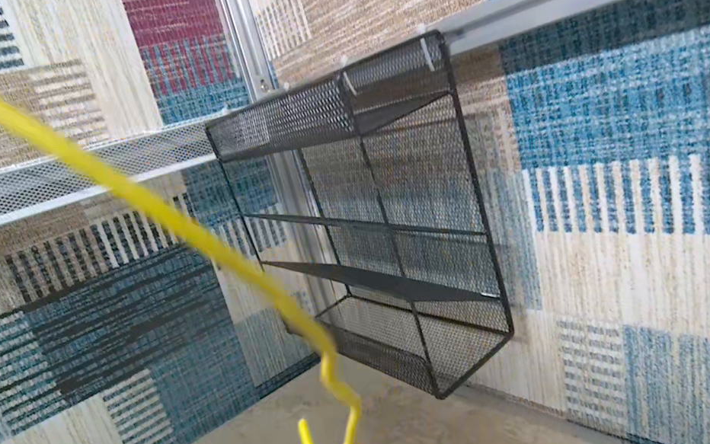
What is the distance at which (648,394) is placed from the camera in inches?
18.71

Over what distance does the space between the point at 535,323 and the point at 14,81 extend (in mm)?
677

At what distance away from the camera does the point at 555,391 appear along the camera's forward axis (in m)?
0.561

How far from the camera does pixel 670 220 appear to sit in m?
0.424

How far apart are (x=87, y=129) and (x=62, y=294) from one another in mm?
207

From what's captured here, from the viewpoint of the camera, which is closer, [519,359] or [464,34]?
[464,34]

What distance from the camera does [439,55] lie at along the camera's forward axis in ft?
1.598

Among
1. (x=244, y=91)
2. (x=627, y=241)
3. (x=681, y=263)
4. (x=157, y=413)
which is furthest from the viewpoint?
(x=244, y=91)

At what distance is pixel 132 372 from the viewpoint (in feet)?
2.370

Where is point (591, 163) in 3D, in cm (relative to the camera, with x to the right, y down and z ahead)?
(20.8, -4.5, 46.4)

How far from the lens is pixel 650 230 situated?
0.439m

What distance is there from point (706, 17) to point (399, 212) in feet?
1.265

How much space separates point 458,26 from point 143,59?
1.561ft

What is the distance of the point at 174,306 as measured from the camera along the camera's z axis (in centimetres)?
75.9

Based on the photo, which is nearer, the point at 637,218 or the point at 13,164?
the point at 637,218

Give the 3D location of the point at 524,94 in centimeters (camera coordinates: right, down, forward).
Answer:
(15.7, -10.8, 49.5)

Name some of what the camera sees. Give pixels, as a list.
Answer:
- yellow cable [68, 150]

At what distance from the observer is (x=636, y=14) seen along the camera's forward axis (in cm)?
40.2
